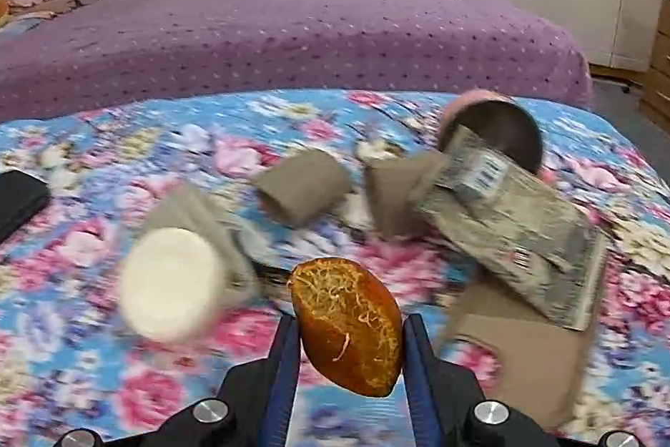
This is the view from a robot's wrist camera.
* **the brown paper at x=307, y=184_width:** 58 mm
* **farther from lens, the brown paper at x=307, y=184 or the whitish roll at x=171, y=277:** the brown paper
